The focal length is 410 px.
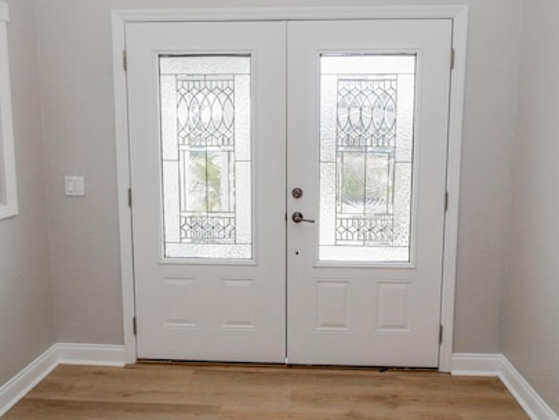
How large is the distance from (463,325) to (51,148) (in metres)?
2.72

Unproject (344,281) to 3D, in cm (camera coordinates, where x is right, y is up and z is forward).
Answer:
(40, -43, 251)

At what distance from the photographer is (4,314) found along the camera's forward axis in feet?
7.37

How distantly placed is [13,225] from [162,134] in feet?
3.10

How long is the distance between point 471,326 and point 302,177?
1.36 m

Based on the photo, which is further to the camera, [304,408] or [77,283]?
[77,283]

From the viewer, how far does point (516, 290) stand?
231cm

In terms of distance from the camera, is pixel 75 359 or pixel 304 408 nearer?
pixel 304 408

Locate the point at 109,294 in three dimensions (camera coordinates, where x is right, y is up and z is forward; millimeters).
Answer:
(-1065, -529, 2622)

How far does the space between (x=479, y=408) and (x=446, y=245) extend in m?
0.87

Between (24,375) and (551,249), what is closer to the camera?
(551,249)

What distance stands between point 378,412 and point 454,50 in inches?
78.9

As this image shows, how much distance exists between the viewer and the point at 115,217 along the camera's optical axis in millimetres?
2539

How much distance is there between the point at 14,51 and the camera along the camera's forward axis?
7.34 feet

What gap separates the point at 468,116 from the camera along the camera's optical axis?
230 cm

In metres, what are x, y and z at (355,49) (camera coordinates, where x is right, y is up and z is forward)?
(0.43, 0.92, 2.27)

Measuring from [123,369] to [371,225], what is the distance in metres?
1.78

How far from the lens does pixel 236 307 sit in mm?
2584

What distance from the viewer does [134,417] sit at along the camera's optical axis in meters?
2.17

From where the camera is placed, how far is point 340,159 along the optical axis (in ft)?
7.86

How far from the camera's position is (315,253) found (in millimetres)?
2486
